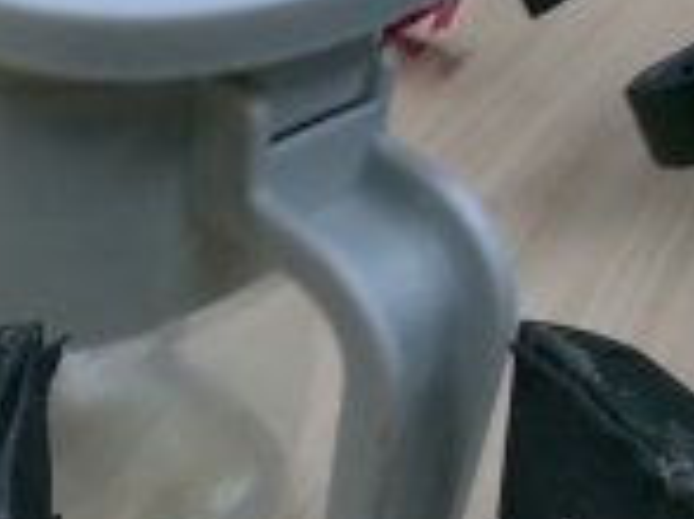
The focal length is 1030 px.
Is pixel (592, 139) farther from the camera than pixel (191, 129), or is it the other way around? Pixel (592, 139).
Compute the depth of the handle at (403, 375) in camera coordinates. Report lengths in cm. 12 centimeters.
Any idea how far pixel (210, 54) is from pixel (328, 266), in cm? 3 centimeters.
Depth-wise, which is further back, pixel (210, 54) or pixel (25, 511)? Pixel (210, 54).
I'd like to know which is nearer the camera: pixel (257, 209) or pixel (573, 200). Pixel (257, 209).
What is the direct line distance between pixel (257, 209) and the handle at (403, 375), in cm? 3 centimeters.
If I'm looking through this camera, how far away is pixel (328, 266), in cm? 12 centimeters.
